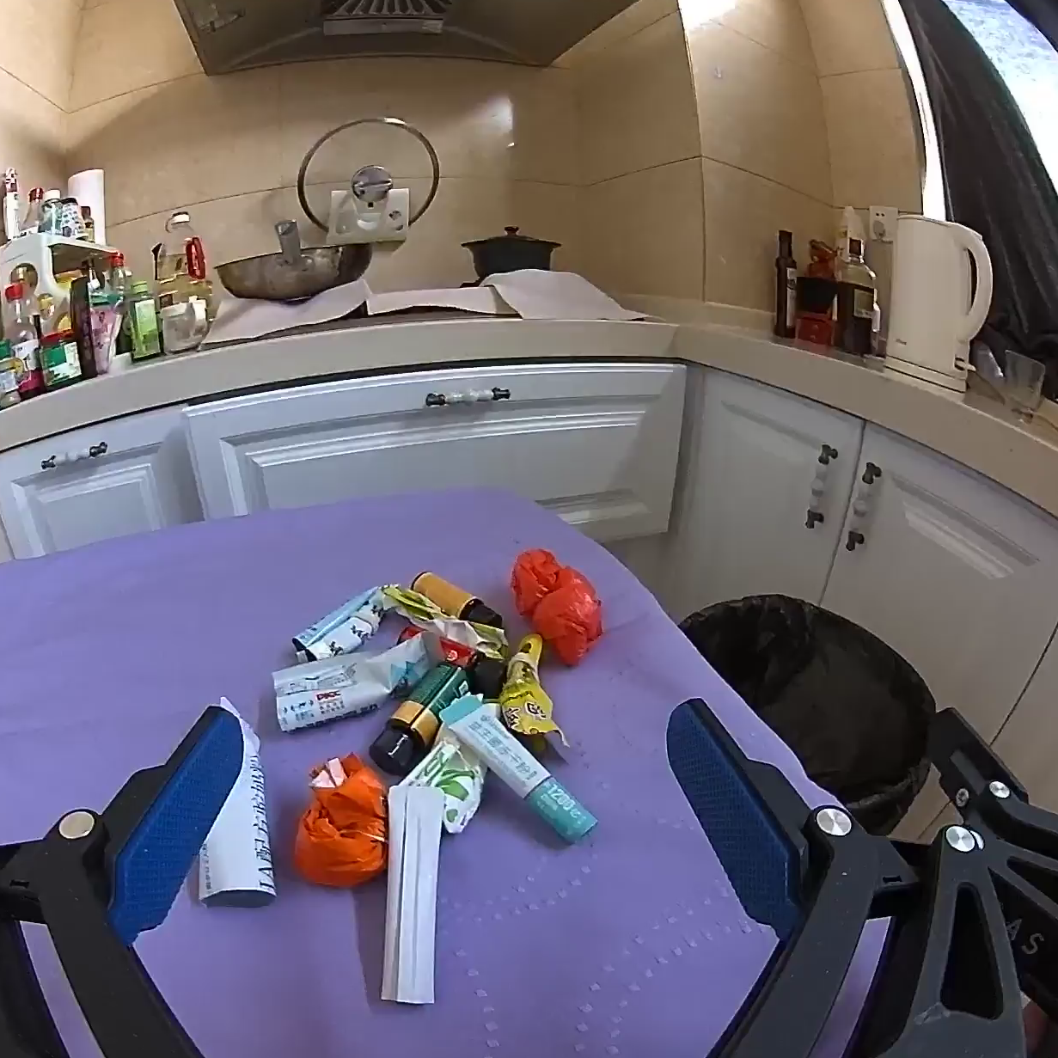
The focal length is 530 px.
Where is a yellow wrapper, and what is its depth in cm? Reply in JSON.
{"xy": [524, 707], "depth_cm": 25.3}
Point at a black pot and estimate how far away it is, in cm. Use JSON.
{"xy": [496, 253], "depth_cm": 91.0}
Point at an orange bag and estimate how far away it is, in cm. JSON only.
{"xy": [343, 831], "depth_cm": 19.2}
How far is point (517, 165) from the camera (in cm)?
105.4
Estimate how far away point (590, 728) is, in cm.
27.2
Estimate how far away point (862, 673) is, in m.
0.410
